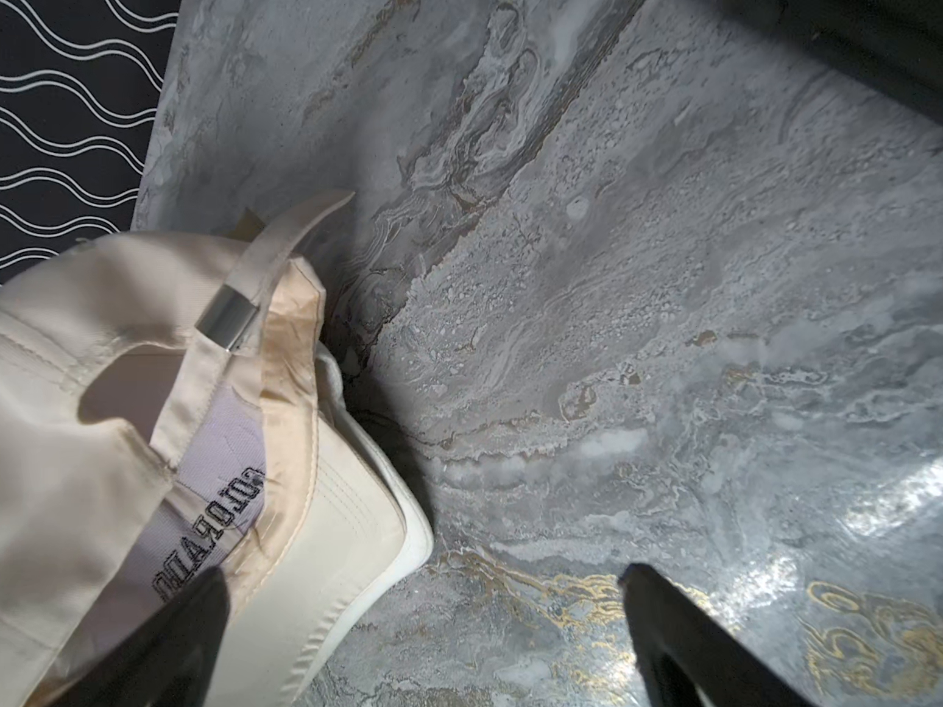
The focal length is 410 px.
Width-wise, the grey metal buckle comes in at 1.9 centimeters.
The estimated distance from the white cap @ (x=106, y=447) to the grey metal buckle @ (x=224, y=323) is 6.8 centimeters.
